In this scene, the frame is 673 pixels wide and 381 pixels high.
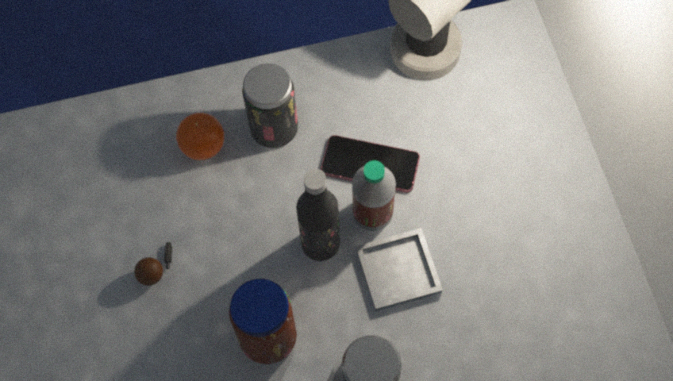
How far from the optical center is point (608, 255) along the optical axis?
151.9cm

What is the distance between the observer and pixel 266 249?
153.4 cm

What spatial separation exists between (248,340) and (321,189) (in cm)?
22.9

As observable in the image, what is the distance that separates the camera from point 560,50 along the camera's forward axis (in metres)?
1.64

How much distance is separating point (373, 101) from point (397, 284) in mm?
319

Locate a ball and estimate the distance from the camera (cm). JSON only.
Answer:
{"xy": [148, 271], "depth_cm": 147.9}

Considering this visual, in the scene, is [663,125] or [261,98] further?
[261,98]

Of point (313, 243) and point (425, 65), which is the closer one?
point (313, 243)

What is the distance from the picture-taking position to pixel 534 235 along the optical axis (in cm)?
153.5

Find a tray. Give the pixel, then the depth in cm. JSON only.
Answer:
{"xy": [398, 269], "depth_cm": 151.3}

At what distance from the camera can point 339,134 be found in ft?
5.29

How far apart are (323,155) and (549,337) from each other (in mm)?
450

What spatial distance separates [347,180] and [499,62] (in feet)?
1.09

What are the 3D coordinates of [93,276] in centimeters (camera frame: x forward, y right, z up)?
(152.1, -37.0, -13.1)

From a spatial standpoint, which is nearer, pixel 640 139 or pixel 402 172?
pixel 640 139

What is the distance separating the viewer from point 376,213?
1483 mm

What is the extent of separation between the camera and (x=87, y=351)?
1473 mm

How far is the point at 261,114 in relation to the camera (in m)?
1.50

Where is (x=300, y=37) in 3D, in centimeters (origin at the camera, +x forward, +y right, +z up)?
(242.8, -8.8, 37.0)
